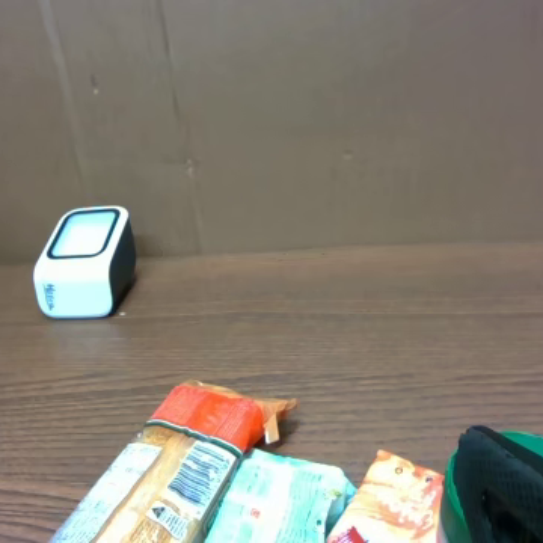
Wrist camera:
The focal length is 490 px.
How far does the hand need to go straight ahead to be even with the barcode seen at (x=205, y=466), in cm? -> 14.1 cm
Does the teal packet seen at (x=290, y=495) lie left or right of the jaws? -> right
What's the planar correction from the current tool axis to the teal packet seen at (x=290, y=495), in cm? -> right by 3.7 cm, then down by 15.7 cm
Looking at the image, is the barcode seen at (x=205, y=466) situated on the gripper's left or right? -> left
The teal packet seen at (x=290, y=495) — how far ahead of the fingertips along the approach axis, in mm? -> 124 mm
